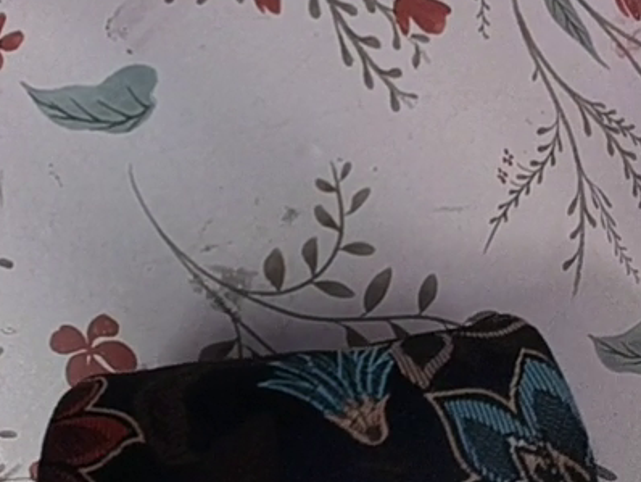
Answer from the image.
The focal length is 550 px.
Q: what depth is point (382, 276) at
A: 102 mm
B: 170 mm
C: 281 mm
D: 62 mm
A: A
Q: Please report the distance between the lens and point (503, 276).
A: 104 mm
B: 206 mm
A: A
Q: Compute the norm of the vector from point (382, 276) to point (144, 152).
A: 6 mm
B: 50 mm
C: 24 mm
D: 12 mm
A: B
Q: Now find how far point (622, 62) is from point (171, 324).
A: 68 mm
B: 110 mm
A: B
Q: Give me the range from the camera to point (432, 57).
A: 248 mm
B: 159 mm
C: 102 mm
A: C
